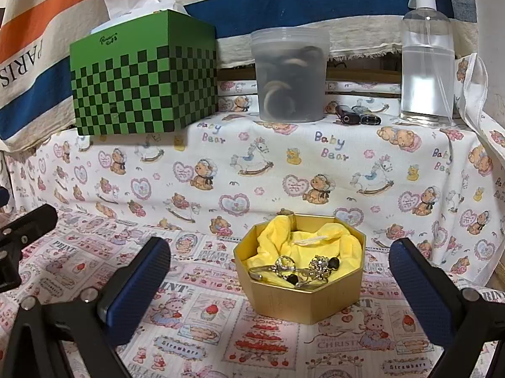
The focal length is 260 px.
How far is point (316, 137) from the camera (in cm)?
25.7
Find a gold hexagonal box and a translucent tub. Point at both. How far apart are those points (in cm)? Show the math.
Gold hexagonal box: pixel (302, 301), depth ~ 17.5 cm
Translucent tub: pixel (288, 75), depth ~ 26.3 cm
Difference across the image ~ 19.9 cm
Depth difference = 26.3 - 17.5 = 8.8 cm
Distance = sqrt(difference across the image**2 + depth difference**2) = sqrt(19.9**2 + 8.8**2) = 21.8 cm
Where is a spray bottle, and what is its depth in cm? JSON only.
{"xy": [426, 57], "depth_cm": 25.8}
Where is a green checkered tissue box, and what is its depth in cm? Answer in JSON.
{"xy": [143, 79], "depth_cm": 23.8}
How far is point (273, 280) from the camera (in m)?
0.195
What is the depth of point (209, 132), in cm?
27.6
